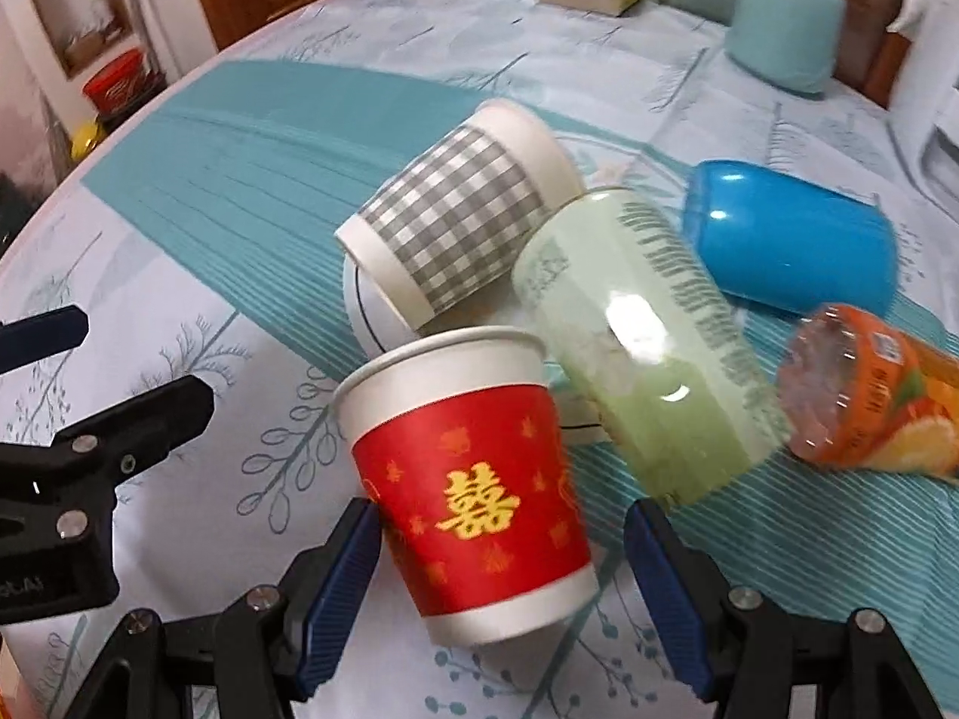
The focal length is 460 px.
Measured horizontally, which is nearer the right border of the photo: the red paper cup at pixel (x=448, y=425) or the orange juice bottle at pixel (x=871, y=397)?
the orange juice bottle

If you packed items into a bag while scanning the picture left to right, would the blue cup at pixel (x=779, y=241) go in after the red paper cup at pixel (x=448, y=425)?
yes

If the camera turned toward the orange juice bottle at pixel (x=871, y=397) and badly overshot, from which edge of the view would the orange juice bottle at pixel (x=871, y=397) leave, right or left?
left

